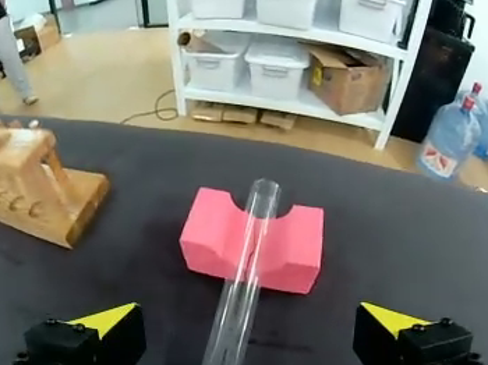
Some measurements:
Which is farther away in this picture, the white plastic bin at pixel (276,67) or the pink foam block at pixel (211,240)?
The white plastic bin.

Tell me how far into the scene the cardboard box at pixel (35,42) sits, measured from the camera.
~245.9 cm.

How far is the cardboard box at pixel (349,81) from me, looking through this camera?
~125.7 cm.

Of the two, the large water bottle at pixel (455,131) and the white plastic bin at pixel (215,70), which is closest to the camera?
The large water bottle.

